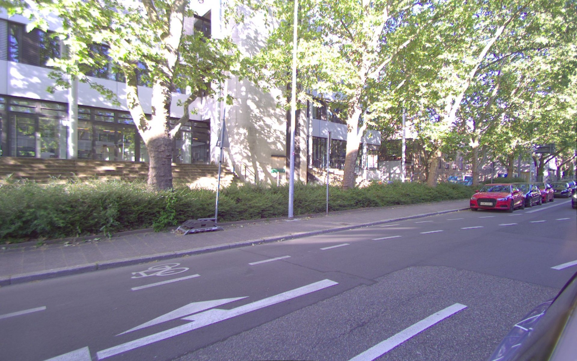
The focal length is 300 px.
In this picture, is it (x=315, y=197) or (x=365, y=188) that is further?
(x=365, y=188)

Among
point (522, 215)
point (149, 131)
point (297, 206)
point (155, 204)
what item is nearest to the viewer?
point (155, 204)

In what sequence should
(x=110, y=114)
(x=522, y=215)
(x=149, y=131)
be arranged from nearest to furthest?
(x=149, y=131) → (x=522, y=215) → (x=110, y=114)

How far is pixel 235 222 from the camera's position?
9.29m

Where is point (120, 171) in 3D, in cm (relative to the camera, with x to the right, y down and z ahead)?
(-785, -28, 1423)

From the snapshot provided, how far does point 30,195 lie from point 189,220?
339cm

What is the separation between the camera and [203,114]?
21.8 m

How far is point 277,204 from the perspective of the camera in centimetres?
1080

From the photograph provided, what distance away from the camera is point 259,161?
772 inches

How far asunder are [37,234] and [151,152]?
10.4 ft

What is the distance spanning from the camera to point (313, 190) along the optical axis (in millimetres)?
12843

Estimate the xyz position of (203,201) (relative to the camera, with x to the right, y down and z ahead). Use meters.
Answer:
(-2.46, 0.71, 9.10)

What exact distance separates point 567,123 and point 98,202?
42.7 metres

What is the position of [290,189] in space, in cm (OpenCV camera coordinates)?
(21, 41, 1055)

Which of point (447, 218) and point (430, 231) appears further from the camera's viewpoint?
point (447, 218)

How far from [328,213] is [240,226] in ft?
14.2

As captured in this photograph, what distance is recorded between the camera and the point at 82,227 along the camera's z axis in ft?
22.4

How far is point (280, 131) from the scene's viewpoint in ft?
67.9

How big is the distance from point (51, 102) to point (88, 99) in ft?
5.75

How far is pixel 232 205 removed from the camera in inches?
369

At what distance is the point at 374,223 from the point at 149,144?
25.5ft

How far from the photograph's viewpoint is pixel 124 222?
24.4ft

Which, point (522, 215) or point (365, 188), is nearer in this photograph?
point (522, 215)
